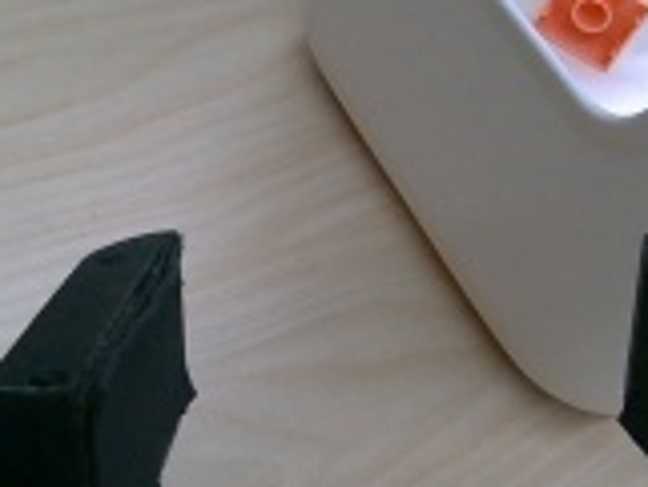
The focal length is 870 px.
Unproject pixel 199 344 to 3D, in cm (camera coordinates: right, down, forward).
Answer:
(-3.1, 2.5, 21.8)

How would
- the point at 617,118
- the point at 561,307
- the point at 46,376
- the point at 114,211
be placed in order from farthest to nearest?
the point at 114,211
the point at 561,307
the point at 617,118
the point at 46,376

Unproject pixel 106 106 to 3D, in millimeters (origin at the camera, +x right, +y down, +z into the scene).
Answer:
(-62, -39, 252)

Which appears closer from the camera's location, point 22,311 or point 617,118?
point 617,118

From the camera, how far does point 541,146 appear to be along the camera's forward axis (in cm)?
18.7

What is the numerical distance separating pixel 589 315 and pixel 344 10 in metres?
0.107

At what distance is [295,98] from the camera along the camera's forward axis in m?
0.271

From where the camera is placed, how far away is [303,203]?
0.250 m

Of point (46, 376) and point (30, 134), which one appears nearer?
point (46, 376)

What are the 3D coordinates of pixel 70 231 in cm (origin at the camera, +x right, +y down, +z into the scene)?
(-6.6, -0.3, 22.7)

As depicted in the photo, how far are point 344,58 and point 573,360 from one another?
10.5 centimetres

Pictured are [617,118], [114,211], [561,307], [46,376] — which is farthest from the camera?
[114,211]

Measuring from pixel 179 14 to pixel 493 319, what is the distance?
140mm

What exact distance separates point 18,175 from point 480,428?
13.9 centimetres

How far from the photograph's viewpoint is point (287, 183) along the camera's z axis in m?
0.253

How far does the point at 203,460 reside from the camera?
0.663 feet

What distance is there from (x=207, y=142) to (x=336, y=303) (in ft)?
0.202

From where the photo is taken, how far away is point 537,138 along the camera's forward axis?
0.187m

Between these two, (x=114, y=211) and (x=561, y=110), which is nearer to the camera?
(x=561, y=110)

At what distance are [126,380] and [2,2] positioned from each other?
0.719ft

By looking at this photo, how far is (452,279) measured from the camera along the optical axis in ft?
0.815

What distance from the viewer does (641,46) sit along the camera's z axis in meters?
0.324

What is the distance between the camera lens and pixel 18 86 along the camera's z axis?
248 millimetres
